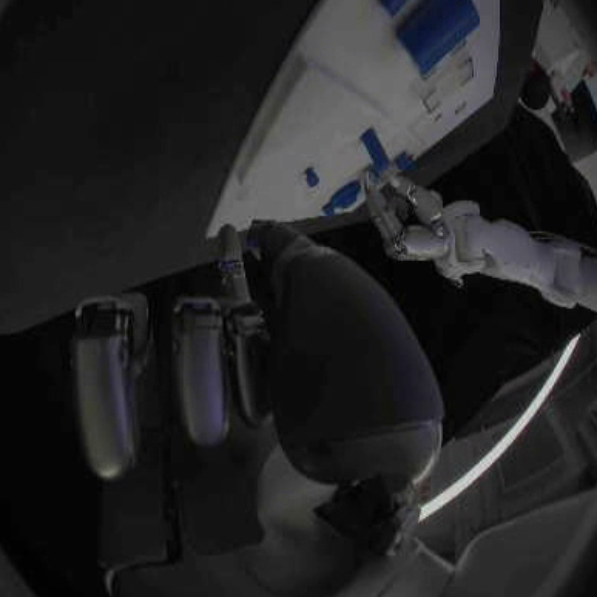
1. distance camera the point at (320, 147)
0.172 metres
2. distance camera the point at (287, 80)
0.103 metres
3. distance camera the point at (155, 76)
0.067 metres
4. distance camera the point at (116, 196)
0.117 metres
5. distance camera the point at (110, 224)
0.136 metres
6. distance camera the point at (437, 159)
0.433 metres
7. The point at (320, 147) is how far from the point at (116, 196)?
0.181 metres
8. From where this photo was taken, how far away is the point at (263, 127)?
0.128 metres
